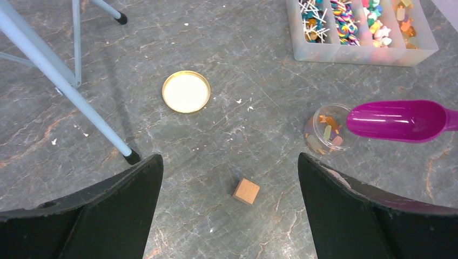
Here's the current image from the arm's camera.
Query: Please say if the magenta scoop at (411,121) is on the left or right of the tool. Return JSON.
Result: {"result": "right"}
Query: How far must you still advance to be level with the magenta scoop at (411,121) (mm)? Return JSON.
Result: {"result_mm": 133}
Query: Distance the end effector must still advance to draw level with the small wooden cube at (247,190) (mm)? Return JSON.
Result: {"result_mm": 75}
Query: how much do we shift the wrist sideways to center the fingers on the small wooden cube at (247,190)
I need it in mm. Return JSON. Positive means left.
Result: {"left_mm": -24}
